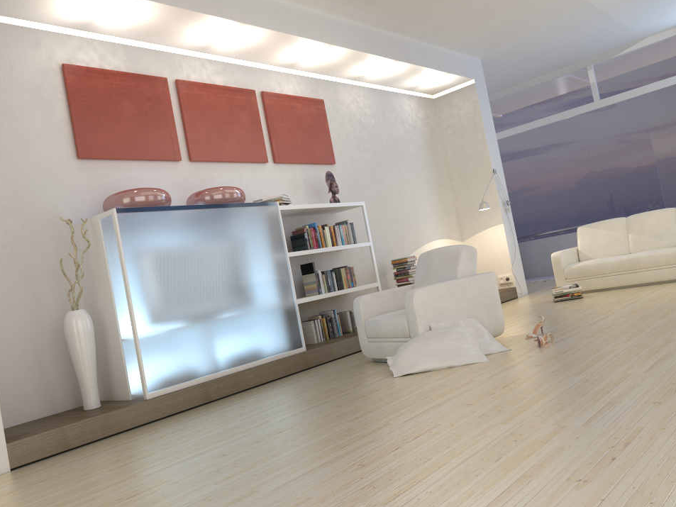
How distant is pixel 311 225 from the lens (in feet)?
21.6

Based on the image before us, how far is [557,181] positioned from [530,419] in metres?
13.7

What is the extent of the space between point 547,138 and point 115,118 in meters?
12.4

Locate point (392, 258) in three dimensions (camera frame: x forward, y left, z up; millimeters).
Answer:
(8141, -706, -64)

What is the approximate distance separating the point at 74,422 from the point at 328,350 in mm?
2465

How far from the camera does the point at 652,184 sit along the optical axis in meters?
15.4

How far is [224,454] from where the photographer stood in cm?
316

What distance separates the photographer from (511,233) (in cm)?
923

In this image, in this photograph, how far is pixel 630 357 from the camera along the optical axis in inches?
144

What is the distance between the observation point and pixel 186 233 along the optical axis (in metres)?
4.96

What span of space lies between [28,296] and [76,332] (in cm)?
53

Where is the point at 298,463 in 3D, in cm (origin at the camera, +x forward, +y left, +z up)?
(275, 17, -92)

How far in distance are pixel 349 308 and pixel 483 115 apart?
12.5ft

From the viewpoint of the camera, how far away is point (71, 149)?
5.08 metres

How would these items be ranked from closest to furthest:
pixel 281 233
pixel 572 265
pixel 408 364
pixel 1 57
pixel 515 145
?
pixel 408 364 < pixel 1 57 < pixel 281 233 < pixel 572 265 < pixel 515 145

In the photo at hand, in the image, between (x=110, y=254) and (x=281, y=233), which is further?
(x=281, y=233)

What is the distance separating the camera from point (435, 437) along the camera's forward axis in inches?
108

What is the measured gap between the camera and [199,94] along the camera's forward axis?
613 centimetres

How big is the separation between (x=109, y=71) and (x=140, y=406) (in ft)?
9.51

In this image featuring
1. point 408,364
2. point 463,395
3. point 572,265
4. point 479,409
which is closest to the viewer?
point 479,409

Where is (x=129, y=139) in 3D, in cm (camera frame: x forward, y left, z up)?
(546, 182, 99)

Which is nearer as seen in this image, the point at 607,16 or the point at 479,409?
the point at 479,409

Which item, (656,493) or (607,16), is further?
(607,16)
